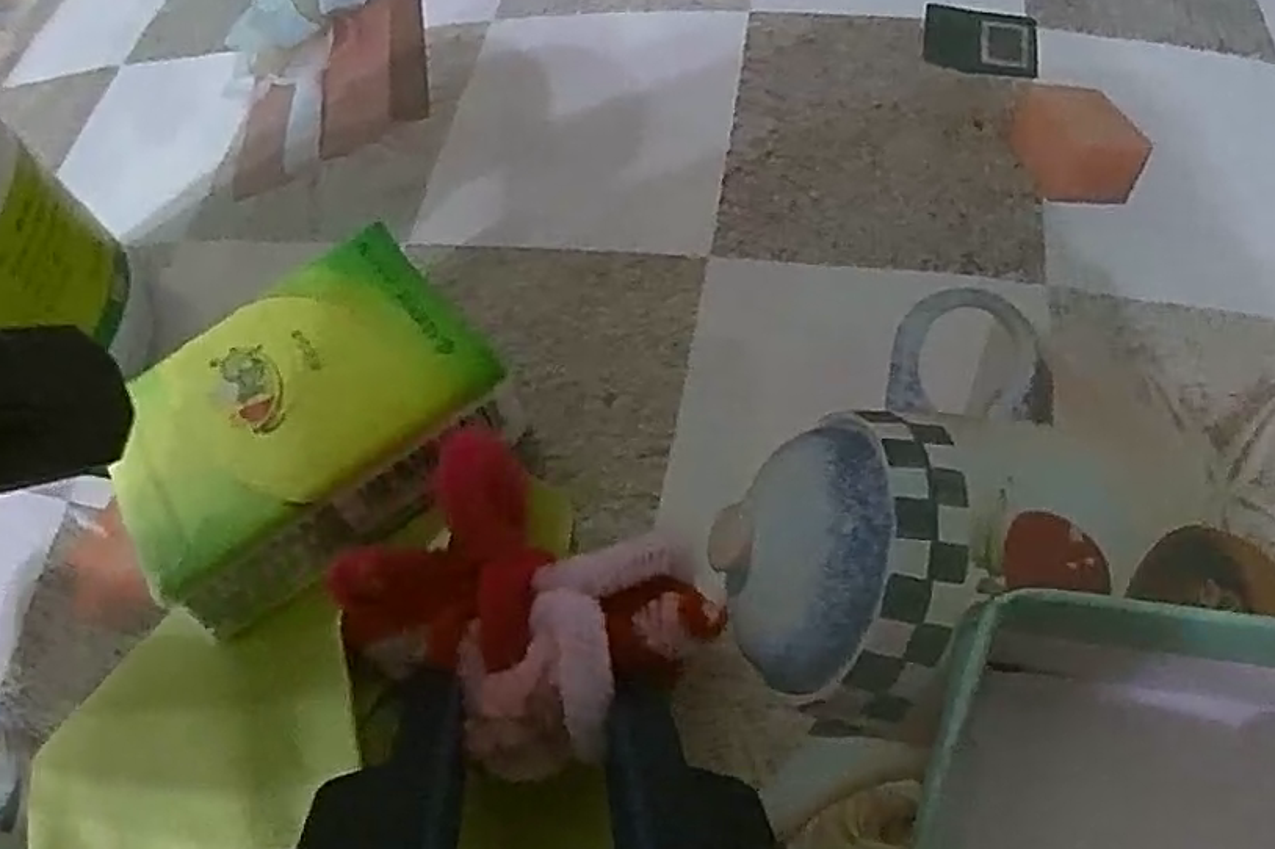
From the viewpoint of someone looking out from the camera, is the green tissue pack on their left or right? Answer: left
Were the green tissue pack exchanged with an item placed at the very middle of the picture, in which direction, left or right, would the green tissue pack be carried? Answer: right
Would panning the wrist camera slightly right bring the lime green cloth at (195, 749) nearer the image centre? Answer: no
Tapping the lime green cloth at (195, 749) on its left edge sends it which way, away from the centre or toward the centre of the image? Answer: toward the centre
